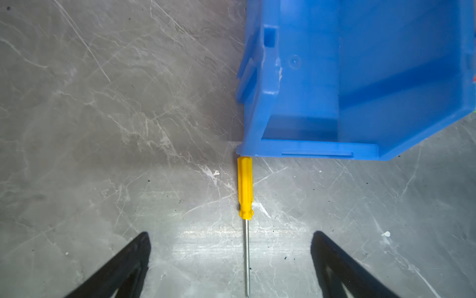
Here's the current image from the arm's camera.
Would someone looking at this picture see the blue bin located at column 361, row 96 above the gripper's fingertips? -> Yes.
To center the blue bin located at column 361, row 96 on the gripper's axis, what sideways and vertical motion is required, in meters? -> Aligning the claw with the blue bin located at column 361, row 96 in the gripper's frame takes 0.150 meters to the right and 0.049 meters up.
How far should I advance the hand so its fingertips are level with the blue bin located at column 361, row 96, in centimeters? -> Looks like 13.3 centimeters.
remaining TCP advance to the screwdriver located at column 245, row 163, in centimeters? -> The screwdriver located at column 245, row 163 is 11.0 centimeters ahead.
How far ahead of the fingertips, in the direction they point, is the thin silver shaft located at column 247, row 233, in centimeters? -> 7.7 centimeters in the pointing direction.
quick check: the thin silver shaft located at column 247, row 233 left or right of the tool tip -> Right, as far as I can tell.
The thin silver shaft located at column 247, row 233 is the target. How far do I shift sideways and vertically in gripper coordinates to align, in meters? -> It's 0.018 meters to the right and 0.093 meters down.
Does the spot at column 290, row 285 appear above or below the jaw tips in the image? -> The spot at column 290, row 285 appears below the jaw tips in the image.
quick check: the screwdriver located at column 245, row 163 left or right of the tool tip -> It's right for the screwdriver located at column 245, row 163.
